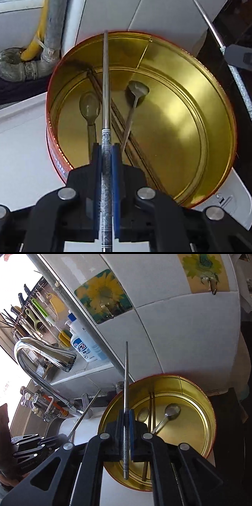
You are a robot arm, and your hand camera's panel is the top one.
the open tin at (199,91) distance from viewpoint: 38 centimeters
closer one (the spot at (76,212), the spot at (147,55)): the spot at (76,212)
range to the spot at (103,150): 12 centimeters
